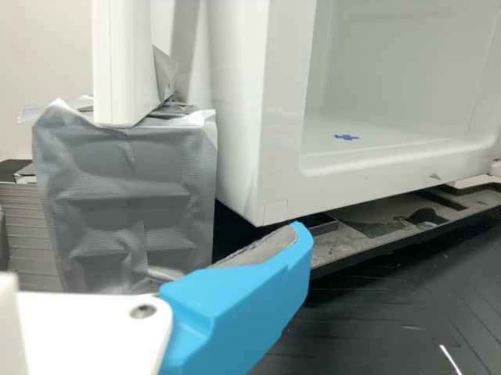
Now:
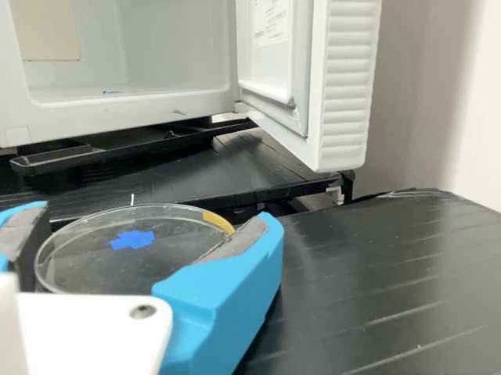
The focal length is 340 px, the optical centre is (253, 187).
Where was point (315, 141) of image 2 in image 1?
out of view
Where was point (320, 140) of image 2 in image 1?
out of view
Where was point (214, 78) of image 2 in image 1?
[468, 126]
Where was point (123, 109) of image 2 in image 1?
[382, 175]
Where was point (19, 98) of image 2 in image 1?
[290, 165]
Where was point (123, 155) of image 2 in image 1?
[391, 249]
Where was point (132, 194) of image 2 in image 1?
[439, 341]
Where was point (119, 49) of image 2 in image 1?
[320, 71]
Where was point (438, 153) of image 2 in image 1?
out of view
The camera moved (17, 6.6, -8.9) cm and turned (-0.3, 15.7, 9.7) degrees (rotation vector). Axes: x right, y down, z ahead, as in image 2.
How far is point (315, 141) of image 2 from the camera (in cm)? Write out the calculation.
Match in image 1: out of view, so can't triangulate
Depth by eye ≈ 22.8 cm
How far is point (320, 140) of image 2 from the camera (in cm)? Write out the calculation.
Match in image 1: out of view, so can't triangulate
Depth by eye ≈ 22.3 cm
